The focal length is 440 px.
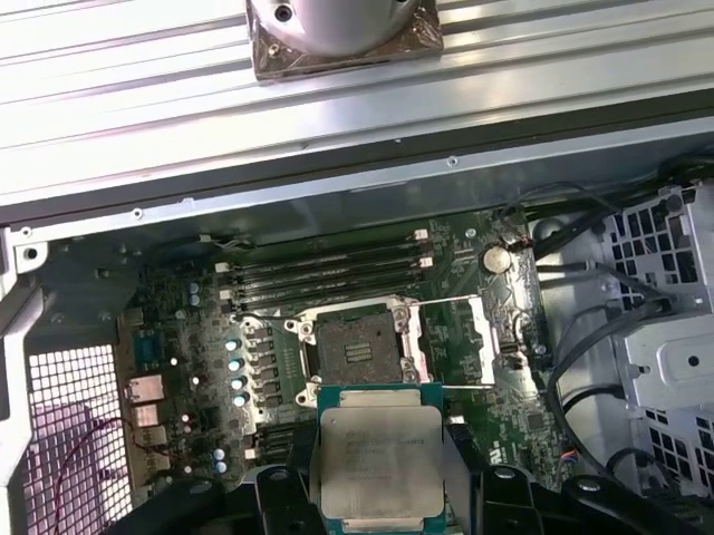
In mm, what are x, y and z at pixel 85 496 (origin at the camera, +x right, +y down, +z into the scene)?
(-154, 128, 250)

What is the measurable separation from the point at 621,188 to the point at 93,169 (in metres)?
0.423

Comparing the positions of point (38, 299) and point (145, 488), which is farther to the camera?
point (145, 488)

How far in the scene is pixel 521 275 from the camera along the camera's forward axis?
0.333m

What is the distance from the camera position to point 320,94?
1.216ft

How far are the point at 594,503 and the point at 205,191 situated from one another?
0.173 meters

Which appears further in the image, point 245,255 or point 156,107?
point 156,107

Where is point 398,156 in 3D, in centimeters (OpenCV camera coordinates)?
(1.9, -5.0, 19.0)

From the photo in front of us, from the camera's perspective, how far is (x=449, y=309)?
1.091ft

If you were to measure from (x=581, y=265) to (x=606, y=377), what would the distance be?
0.289ft

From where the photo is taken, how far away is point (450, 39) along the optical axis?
37.1 centimetres

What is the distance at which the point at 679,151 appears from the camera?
0.259 m

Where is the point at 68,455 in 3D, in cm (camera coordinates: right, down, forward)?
(-15.8, 10.1, 24.2)

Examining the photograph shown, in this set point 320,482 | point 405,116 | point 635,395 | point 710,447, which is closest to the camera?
point 320,482

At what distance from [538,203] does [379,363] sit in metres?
0.177

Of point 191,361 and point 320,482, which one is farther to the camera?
point 191,361

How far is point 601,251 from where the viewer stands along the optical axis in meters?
0.350

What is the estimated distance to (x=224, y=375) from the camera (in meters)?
0.332

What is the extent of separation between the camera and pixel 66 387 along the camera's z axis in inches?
9.78

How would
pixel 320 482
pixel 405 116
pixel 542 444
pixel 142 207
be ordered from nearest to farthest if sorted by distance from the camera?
pixel 320 482, pixel 142 207, pixel 542 444, pixel 405 116

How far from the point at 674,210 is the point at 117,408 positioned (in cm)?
37.7

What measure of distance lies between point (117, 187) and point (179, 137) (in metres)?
0.199

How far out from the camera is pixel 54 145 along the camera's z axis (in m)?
0.368
